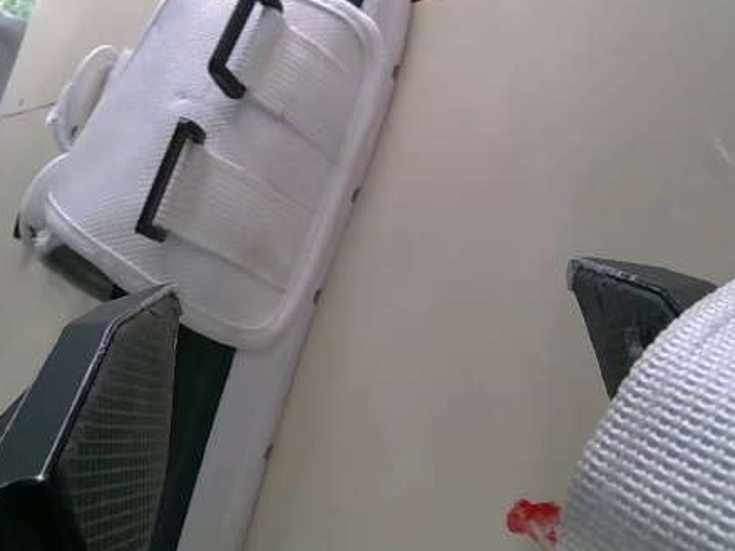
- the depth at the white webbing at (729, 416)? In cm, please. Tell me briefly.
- 6.7 centimeters, roughly.
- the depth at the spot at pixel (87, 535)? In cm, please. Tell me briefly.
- 6.3 centimeters, roughly.
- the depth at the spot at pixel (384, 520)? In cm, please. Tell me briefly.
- 16.4 centimeters, roughly.
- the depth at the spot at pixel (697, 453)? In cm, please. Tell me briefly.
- 6.8 centimeters, roughly.
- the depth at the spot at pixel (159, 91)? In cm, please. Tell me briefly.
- 18.1 centimeters, roughly.
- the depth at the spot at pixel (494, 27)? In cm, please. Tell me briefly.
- 17.7 centimeters, roughly.
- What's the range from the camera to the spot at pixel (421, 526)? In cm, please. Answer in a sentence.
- It's 15.5 centimeters away.
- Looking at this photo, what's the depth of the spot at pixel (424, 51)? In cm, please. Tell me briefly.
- Estimated at 19.5 centimeters.
